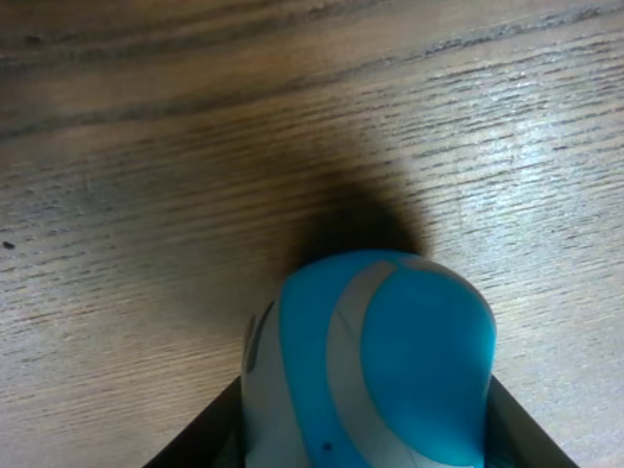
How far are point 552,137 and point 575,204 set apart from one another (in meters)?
0.023

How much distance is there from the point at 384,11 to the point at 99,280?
0.081 m

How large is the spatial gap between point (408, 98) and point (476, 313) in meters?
0.042

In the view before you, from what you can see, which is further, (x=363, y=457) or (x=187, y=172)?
(x=187, y=172)

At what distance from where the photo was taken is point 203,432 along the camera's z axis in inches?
2.74

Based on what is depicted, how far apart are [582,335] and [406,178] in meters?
0.095

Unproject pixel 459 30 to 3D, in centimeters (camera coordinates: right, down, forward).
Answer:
(2.6, -3.6, 7.6)

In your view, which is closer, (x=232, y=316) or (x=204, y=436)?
(x=204, y=436)

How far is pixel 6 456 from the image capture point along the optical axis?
146mm

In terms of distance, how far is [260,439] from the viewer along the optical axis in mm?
77

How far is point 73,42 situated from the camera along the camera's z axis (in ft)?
0.239

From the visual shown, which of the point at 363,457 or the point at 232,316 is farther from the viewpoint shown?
the point at 232,316

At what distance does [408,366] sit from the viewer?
0.074m

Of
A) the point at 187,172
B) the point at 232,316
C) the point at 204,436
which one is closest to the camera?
the point at 204,436

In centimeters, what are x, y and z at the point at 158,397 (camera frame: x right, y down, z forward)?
(-4.4, 4.7, 13.5)

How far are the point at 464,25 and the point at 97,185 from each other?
0.241 ft

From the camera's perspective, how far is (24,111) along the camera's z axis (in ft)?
0.259

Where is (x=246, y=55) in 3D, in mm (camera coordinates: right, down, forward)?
(-11, -30, 76)

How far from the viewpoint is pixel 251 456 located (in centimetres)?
7.9

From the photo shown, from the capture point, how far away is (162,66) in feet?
0.250

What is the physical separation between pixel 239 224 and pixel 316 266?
0.020 meters

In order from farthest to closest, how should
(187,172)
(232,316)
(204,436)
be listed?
(232,316) → (187,172) → (204,436)

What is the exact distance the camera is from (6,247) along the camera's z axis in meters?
0.096
